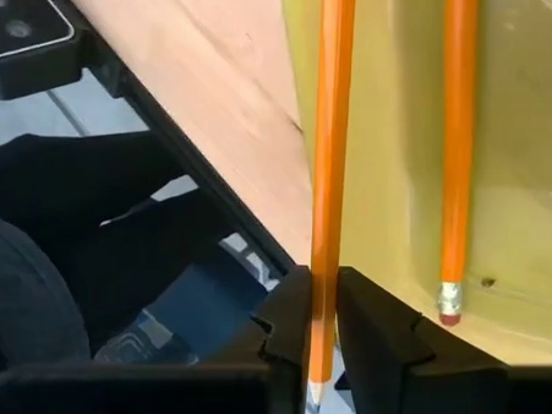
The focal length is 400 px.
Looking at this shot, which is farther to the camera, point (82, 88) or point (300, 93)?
point (82, 88)

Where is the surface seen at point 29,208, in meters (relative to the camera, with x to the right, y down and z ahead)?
(-0.380, 0.003, 0.624)

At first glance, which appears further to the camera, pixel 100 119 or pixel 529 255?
pixel 100 119

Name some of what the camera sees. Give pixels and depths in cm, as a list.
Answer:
- orange pencil [458,150]: 9.9 cm

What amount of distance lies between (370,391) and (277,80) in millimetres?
104

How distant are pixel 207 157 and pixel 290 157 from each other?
0.049 metres

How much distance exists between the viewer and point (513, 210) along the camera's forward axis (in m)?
0.102

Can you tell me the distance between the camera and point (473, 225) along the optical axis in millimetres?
111

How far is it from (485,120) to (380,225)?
1.88 inches

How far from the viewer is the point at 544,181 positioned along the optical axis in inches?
3.72

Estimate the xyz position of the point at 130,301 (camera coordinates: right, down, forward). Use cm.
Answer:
(-25.4, 16.6, 69.9)

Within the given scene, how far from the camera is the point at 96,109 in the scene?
6.141 feet

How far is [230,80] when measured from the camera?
0.154m

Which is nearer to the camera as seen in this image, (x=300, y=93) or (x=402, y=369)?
(x=402, y=369)

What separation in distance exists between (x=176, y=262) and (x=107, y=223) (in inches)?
5.93

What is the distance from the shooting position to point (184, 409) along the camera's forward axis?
36mm

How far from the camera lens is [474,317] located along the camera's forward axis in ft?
0.408

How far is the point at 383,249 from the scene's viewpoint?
134mm
